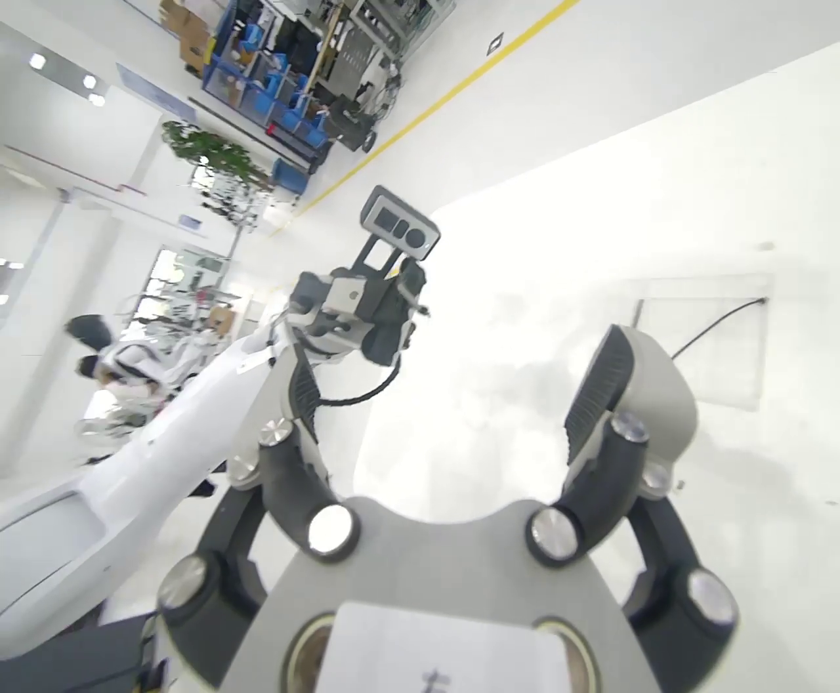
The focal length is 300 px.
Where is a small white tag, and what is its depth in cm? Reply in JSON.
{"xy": [377, 650], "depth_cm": 4.6}
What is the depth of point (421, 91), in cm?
271.5
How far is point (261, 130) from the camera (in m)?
4.227
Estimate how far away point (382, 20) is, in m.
3.185
